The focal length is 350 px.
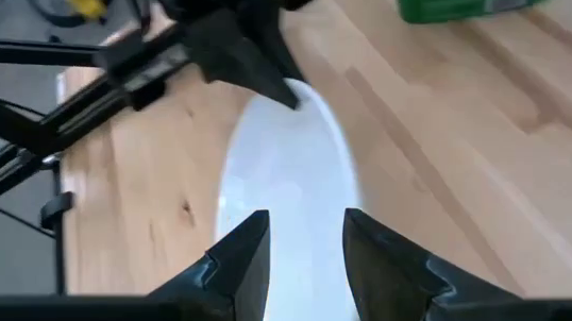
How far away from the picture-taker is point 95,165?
0.48 meters

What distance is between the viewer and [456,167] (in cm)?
29.4

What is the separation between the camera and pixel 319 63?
40.0cm

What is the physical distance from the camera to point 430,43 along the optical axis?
35.6 centimetres

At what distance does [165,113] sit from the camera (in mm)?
468

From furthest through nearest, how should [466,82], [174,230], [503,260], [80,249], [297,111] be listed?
[80,249] > [174,230] > [466,82] > [503,260] > [297,111]

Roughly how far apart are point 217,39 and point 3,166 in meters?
0.52

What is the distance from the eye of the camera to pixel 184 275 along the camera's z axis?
64 mm

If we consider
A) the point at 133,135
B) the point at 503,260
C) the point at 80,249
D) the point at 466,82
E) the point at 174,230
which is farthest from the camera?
the point at 133,135

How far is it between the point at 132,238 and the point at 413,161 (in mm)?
318

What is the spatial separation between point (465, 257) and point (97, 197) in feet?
1.41

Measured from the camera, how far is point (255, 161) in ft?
0.89

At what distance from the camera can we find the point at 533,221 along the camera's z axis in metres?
0.26

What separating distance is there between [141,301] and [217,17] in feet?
0.72

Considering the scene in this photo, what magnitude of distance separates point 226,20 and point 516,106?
0.25 metres

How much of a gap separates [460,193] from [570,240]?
0.07 metres

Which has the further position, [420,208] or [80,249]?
[80,249]

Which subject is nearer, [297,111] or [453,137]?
[297,111]

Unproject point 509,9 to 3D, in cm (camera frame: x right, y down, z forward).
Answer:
(21.1, -14.3, 33.3)

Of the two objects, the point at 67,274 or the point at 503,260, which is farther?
the point at 67,274

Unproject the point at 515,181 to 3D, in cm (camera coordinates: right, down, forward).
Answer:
(18.0, 1.6, 27.3)

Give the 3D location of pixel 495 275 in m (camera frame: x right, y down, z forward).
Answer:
(0.153, 0.084, 0.251)

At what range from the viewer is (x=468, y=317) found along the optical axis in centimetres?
4.9
